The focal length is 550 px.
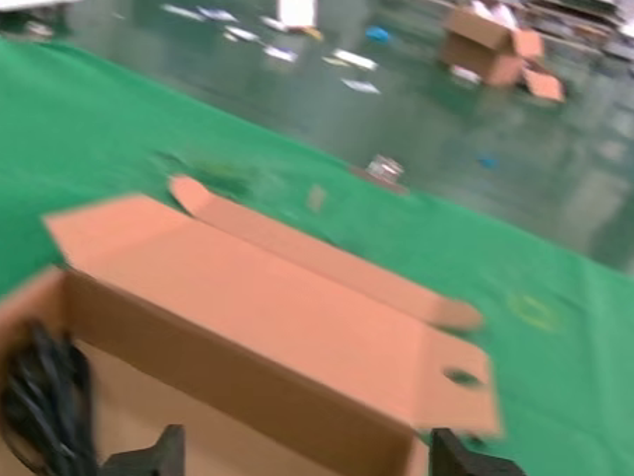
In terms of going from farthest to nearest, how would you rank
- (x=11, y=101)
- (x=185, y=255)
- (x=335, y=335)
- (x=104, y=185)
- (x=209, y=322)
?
(x=11, y=101)
(x=104, y=185)
(x=185, y=255)
(x=335, y=335)
(x=209, y=322)

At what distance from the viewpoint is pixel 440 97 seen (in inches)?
142.32

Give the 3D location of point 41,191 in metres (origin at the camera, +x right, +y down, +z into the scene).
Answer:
(-0.246, -0.042, 0.472)

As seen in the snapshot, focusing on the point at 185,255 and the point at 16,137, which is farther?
the point at 16,137

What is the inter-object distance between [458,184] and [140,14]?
224.1cm

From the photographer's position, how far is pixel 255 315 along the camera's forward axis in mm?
366

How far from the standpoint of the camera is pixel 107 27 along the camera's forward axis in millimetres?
3034

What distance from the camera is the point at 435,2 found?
594.0 centimetres

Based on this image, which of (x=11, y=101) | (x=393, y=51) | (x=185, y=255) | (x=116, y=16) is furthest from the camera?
(x=393, y=51)

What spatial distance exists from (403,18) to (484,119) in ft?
6.763

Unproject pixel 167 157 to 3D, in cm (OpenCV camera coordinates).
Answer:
(-16.1, -8.6, 57.8)

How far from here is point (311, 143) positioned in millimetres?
2559

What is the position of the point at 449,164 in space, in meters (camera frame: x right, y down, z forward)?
(0.666, -0.371, 2.812)

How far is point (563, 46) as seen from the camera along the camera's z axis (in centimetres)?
594.7

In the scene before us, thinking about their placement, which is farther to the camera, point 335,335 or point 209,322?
point 335,335

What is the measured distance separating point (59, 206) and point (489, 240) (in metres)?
0.444

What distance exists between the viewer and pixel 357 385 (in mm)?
326

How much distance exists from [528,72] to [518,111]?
1.686 ft

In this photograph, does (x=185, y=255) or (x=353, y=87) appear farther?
(x=353, y=87)

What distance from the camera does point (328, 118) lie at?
284.3 centimetres

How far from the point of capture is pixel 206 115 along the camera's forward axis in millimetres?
689

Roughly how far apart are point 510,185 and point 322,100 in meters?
1.078

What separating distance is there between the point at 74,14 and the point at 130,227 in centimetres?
319.9
